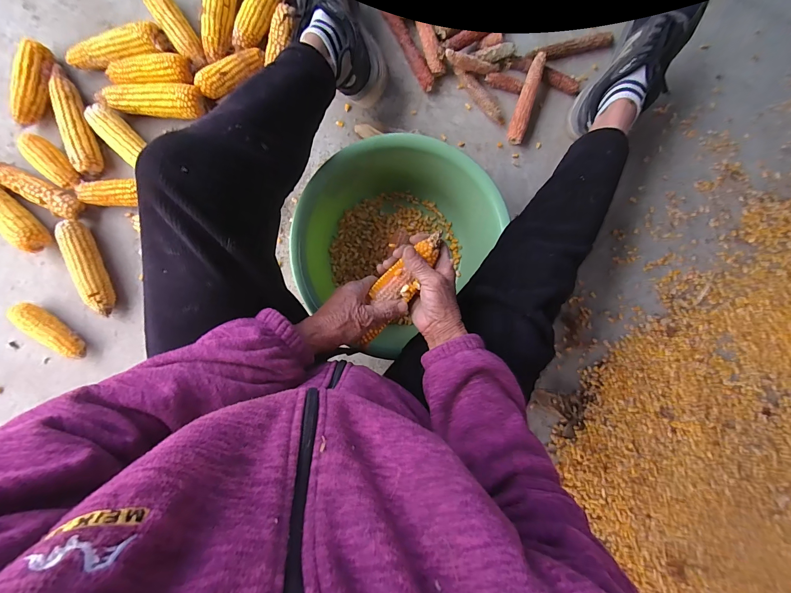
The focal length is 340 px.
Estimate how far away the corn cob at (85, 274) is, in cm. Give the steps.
Opposite edges: (66, 219), (106, 316)
Actual size: about 18.3 cm
Apparent size = sqrt((106 - 66)^2 + (316 - 219)^2) = 105 px
Distance = focal length * actual size / apparent size = 340 * 18.3 / 105 = 59.3 cm
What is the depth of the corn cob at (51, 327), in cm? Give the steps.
Opposite edges: (11, 306), (85, 354)
Actual size: about 15.4 cm
Apparent size = sqrt((85 - 11)^2 + (354 - 306)^2) = 88 px
Distance = focal length * actual size / apparent size = 340 * 15.4 / 88 = 59.5 cm
